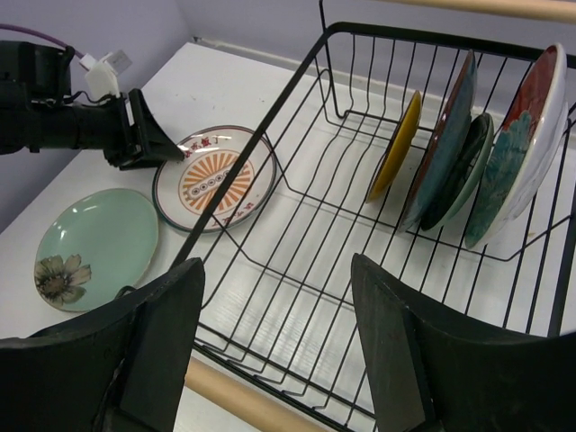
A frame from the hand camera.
Prompt: If I'm looking through this camera, how far away is the dark teal plate at (463, 172) (mm)? Just the number.
Response: 362

Prompt: Is the spot at pixel (87, 148) nearer to the camera than the amber-yellow plate at (396, 148), or the other way round?
Response: amber-yellow plate at (396, 148)

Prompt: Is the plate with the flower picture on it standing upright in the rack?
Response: No, the plate with the flower picture is lying flat on the table, outside the rack.

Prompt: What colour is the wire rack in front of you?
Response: The wire rack is black.

Prompt: closer to camera: the spot at pixel (345, 243) or the blue-teal plate at (445, 135)?
Response: blue-teal plate at (445, 135)

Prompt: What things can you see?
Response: Plates, a wire dish rack, a white table, another robot gripper and your own gripper fingers.

